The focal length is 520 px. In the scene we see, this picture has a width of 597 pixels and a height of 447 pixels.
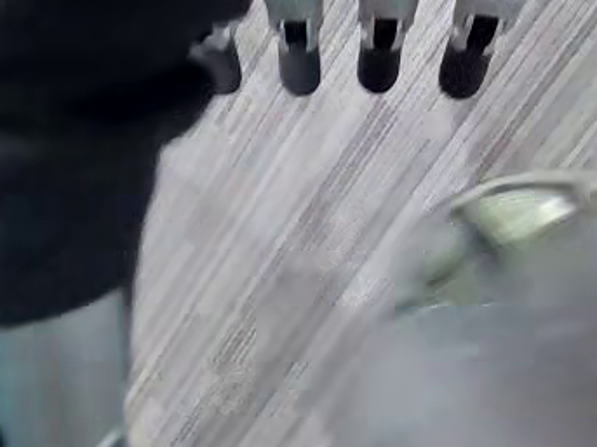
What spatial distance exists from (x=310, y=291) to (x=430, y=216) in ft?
0.568

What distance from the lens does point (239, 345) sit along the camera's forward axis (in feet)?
2.295

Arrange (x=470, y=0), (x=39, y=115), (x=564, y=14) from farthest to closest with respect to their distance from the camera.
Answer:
(x=564, y=14), (x=470, y=0), (x=39, y=115)

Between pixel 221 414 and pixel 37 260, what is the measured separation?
0.702 meters

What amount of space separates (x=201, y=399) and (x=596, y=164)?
55.8 centimetres

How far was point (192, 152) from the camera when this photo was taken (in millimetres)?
702

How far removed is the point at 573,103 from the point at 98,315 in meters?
0.565

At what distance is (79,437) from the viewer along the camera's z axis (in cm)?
8.0

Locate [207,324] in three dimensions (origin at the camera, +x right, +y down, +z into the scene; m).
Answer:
(-0.121, 0.133, 0.715)

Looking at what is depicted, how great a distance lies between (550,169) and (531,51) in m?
0.125

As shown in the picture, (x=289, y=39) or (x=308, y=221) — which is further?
(x=308, y=221)

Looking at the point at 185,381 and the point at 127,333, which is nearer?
the point at 127,333

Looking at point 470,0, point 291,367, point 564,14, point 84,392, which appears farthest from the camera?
point 291,367

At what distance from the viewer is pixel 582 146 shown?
20.85 inches

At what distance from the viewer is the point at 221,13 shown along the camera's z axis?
0.198 feet

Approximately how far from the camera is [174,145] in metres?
0.712

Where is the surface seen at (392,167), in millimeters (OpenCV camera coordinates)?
(107, -65, 603)

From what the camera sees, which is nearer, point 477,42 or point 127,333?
point 127,333

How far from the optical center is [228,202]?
0.688m

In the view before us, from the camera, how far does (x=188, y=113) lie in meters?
0.064

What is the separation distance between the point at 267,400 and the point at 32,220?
0.668 meters

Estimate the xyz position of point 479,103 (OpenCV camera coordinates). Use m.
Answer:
(0.195, -0.130, 0.563)

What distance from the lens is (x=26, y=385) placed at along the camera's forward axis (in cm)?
7.2
